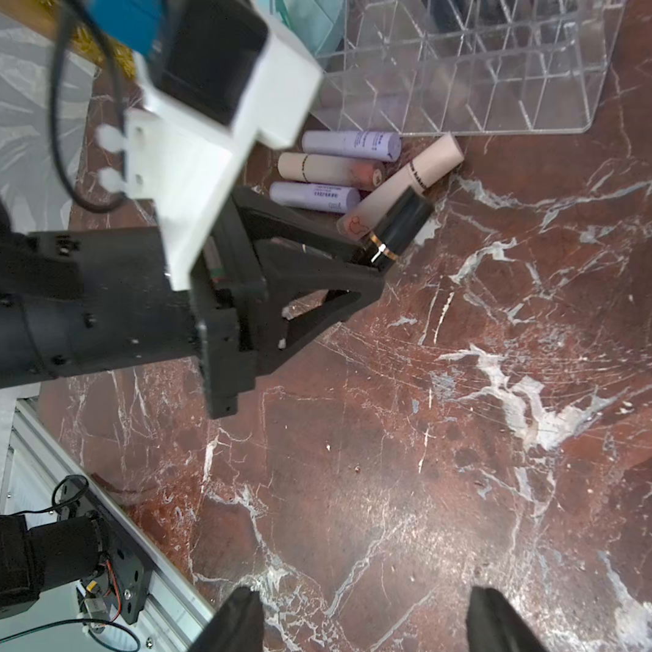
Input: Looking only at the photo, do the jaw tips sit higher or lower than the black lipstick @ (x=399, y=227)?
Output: Lower.
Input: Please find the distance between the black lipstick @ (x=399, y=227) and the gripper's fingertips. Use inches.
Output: 7.3 inches.
